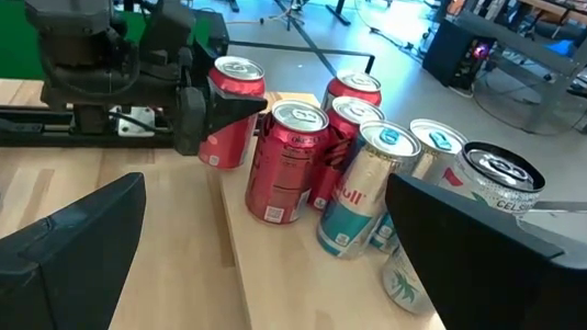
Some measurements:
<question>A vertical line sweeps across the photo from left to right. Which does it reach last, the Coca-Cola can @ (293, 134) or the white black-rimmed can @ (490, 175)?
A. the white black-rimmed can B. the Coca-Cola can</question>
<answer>A. the white black-rimmed can</answer>
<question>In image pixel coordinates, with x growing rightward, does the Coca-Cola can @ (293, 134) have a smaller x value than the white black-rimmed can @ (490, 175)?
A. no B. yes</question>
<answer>B. yes</answer>
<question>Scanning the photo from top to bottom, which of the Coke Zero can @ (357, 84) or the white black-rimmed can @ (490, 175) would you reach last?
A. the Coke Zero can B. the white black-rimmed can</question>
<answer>B. the white black-rimmed can</answer>
